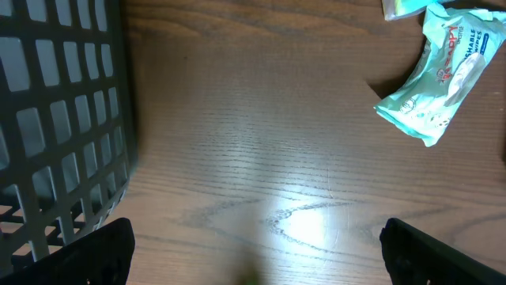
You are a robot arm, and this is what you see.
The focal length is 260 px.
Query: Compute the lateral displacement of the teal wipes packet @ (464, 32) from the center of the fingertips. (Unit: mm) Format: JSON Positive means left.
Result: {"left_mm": -163}
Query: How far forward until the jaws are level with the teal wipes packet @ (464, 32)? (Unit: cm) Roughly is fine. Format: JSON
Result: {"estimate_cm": 14}
